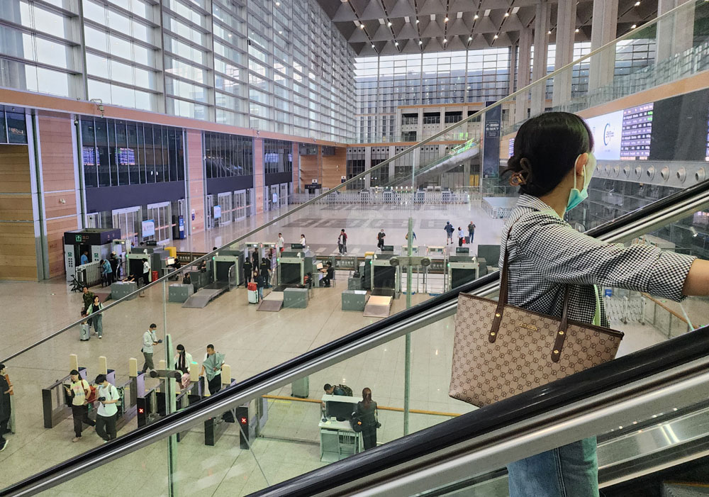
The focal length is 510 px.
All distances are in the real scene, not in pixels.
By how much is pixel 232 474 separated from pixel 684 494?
2182 millimetres

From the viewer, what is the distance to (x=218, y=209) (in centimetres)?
2822

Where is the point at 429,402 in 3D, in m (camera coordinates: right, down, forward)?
(0.39, 0.80, 2.65)

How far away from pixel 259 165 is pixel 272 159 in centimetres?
336

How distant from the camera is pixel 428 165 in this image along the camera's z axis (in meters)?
2.99

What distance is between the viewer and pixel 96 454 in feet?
8.25

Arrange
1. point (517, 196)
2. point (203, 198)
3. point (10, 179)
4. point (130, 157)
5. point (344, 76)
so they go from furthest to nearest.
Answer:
point (344, 76) → point (203, 198) → point (130, 157) → point (10, 179) → point (517, 196)

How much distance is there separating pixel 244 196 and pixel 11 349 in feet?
76.6

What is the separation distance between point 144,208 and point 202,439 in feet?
67.6

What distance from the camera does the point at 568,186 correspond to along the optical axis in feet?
4.25

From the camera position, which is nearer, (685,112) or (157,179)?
(685,112)

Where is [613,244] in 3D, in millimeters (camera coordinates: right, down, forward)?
(508, -8, 1001)

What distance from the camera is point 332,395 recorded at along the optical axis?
2.86 meters

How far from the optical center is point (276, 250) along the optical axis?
194 inches

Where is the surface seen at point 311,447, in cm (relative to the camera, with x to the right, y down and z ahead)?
(-23, 109, 279)

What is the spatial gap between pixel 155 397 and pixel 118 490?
7.30ft

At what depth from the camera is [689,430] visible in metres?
1.44

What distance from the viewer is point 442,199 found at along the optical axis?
338 cm

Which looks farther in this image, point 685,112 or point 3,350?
point 3,350

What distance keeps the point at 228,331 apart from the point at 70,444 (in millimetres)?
4061

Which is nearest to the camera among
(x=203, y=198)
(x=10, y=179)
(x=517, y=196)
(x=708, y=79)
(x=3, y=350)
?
(x=708, y=79)

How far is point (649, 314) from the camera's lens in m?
1.96

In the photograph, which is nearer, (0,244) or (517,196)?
(517,196)
